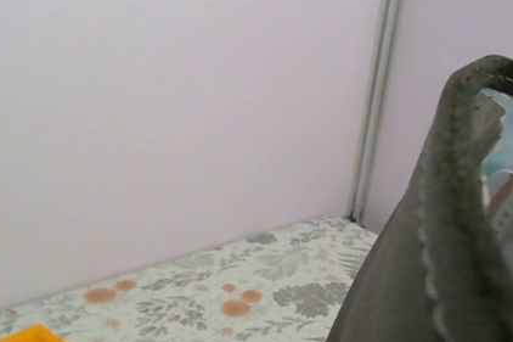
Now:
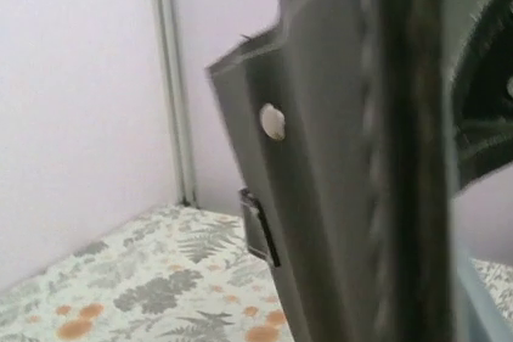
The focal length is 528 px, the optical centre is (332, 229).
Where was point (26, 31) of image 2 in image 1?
[267, 36]
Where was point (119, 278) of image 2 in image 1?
[281, 273]
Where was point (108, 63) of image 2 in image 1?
[323, 77]
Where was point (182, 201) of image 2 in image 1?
[349, 216]
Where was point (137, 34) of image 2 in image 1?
[355, 55]
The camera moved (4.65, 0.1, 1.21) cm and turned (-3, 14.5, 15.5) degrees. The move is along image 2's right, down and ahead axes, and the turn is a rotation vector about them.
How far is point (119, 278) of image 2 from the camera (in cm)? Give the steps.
Match in image 1: (281, 273)
Lens distortion: small
With the camera's turn undone = (281, 273) rotated by (3, -14.5, -15.5) degrees = (153, 278)
Shift in x = 153 - 119 = 34 px
Pixels from centre = 153 - 332 = -179 px
Depth = (focal length * move right - pixels from centre * move ahead) / shift = (528 * 4.65 - (-179) * 1.21) / 34 = (2455.2 - (-216.59)) / 34 = 2671.79 / 34 = 78.6 cm
